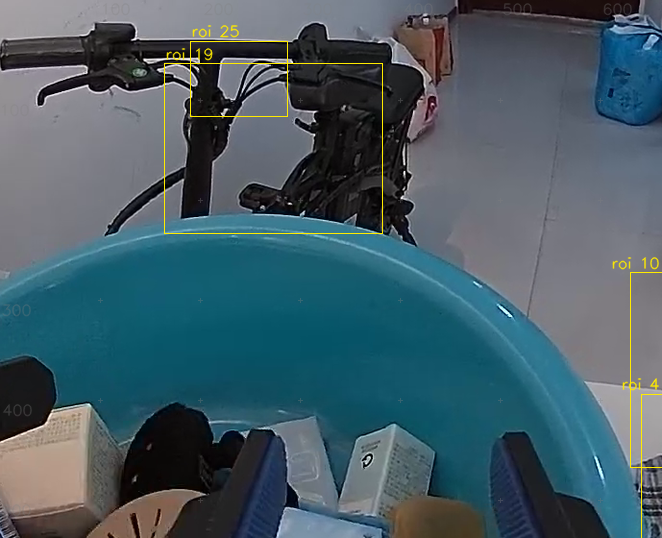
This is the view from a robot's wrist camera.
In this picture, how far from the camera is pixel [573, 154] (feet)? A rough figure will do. Approximately 7 ft.
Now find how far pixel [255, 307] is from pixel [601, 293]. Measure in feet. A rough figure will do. About 4 ft apart.
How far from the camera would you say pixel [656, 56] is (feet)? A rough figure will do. It's roughly 6 ft from the lens.
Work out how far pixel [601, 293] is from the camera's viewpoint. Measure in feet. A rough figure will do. About 5 ft from the camera.
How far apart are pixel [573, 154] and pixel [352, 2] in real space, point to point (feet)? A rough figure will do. Best guess: 3 ft.
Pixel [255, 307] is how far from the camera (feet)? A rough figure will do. Looks like 1 ft.
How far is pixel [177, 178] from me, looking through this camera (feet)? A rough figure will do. Estimated at 3 ft.
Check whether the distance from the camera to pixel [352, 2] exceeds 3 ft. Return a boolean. True
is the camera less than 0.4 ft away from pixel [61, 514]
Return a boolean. False
